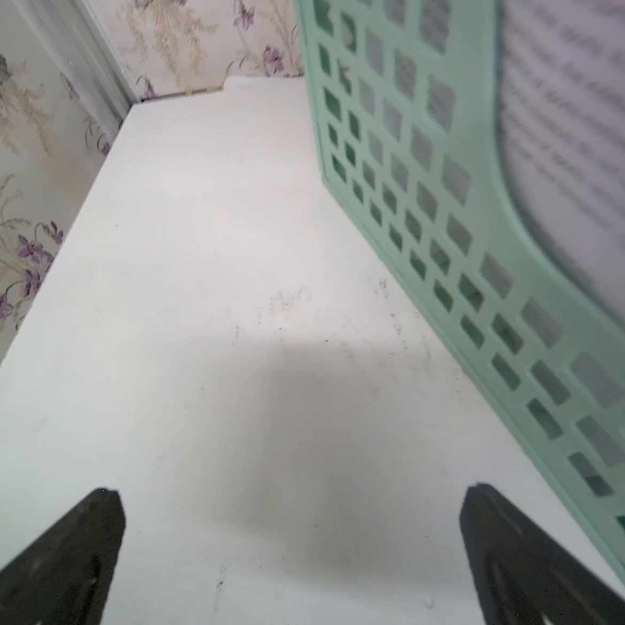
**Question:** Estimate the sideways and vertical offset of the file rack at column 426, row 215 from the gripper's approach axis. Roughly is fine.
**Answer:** 6 cm right, then 5 cm up

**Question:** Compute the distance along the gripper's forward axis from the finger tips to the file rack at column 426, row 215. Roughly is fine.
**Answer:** 9 cm

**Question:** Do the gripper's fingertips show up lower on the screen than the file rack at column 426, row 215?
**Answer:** yes

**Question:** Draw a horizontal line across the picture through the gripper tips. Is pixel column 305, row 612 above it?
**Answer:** no

